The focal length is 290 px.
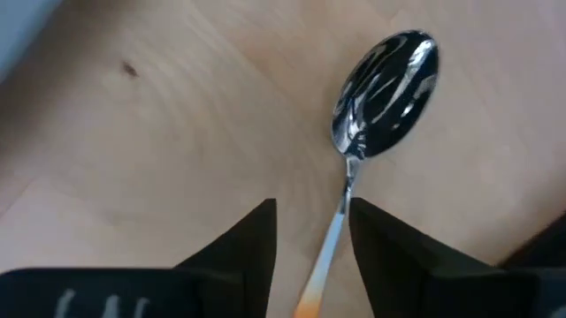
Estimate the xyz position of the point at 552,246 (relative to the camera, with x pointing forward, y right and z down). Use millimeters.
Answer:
(132, 124, 39)

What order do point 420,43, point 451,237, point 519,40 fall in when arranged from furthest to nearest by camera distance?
point 451,237
point 519,40
point 420,43

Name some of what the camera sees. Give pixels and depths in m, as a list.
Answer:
- spoon (389, 92): 0.094 m

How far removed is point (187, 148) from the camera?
11.5 cm

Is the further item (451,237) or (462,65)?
(451,237)

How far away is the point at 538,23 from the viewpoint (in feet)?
0.358

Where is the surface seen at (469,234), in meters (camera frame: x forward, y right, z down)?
(0.136, 0.088, 0.034)

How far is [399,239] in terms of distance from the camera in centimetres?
7.1

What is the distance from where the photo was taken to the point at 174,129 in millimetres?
112

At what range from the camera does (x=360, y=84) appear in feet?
0.311

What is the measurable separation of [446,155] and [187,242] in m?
0.119

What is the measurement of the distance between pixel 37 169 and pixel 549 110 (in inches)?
8.34

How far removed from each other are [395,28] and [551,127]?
82 mm

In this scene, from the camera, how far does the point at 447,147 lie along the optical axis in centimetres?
12.2

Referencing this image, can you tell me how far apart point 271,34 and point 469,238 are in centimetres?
12.9

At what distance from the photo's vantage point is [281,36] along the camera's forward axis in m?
0.105

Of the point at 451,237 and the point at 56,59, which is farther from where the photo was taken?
the point at 451,237

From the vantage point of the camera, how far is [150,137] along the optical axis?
4.44 inches
